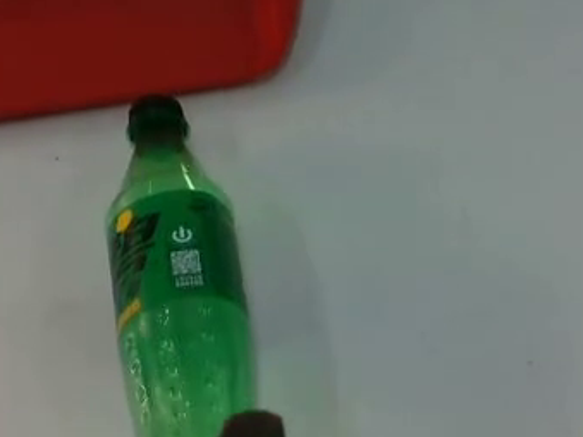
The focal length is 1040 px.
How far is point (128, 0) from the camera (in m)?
0.648
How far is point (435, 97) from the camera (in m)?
0.588
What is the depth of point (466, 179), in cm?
54.8
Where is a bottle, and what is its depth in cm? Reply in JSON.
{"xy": [183, 320], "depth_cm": 43.1}
